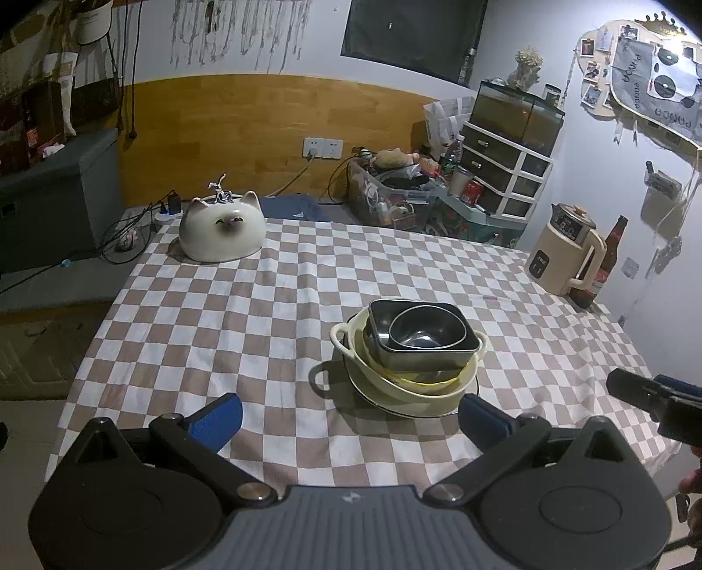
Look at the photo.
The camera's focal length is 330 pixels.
The distance between the lens and the spot at column 308, row 246 is 26.8 inches.
In this photo, of the spot at column 426, row 351 and the spot at column 536, row 151, the one closer to the camera is the spot at column 426, row 351.
The Euclidean distance from the spot at column 290, row 190 to the spot at column 103, row 347 measures 44.1 inches.
The spot at column 250, row 49 appears at a camera distance of 34.2 inches.
The Euclidean distance from the spot at column 308, row 246 to the spot at column 536, row 151 measures 35.5 inches.
The depth offset of the spot at column 290, row 190 relative to the spot at column 103, row 347 is 36.8 inches.
